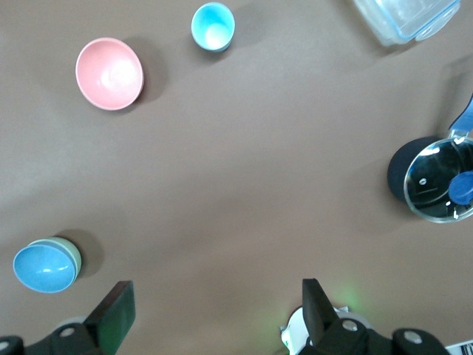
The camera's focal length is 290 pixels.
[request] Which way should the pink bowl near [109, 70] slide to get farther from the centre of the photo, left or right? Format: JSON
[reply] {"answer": "left"}
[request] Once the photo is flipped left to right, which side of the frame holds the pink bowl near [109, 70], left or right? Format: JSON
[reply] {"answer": "right"}
